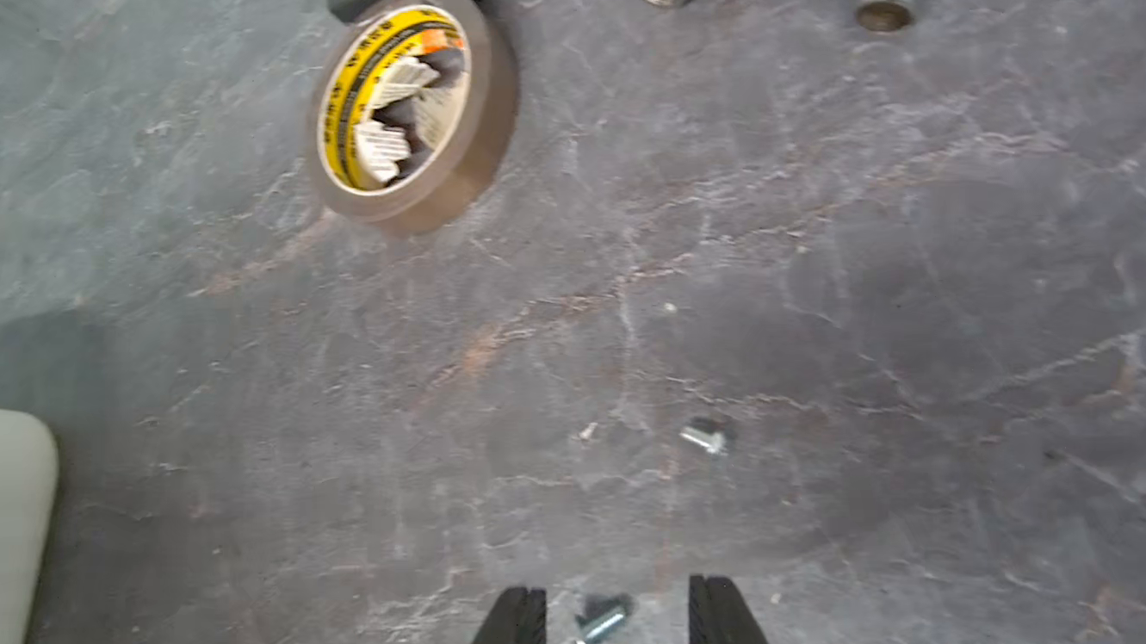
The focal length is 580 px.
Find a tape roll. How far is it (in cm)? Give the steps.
Location: (418, 96)
Edge pixels: (362, 221), (472, 2)
Size in the image = √((472 - 362)² + (221 - 2)²) = 245 px
Real size ≈ 9.6 cm
Depth = focal length × real size / size in the image = 580 × 9.6 / 245 = 22.7 cm
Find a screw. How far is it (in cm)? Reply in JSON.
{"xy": [700, 430], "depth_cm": 18.2}
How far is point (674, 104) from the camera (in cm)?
21.4
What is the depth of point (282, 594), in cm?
23.3
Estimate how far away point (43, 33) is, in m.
0.46
